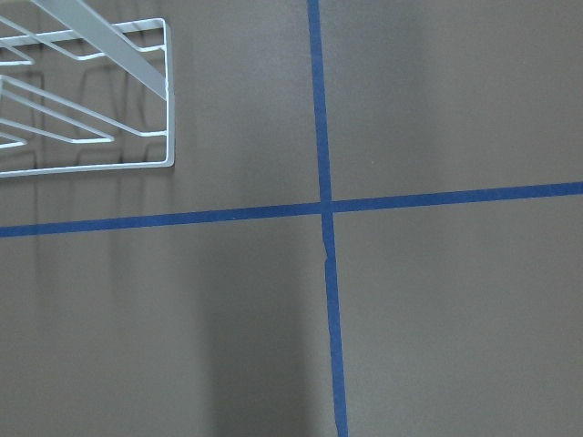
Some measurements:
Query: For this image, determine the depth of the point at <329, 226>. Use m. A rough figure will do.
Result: 0.36 meters
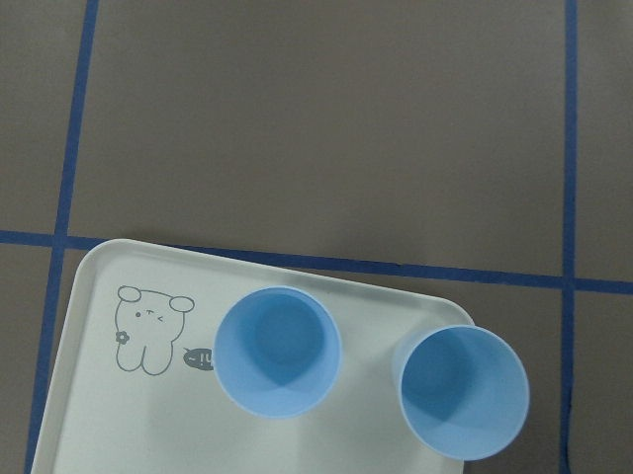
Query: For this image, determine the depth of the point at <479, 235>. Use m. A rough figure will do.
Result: 0.36 meters
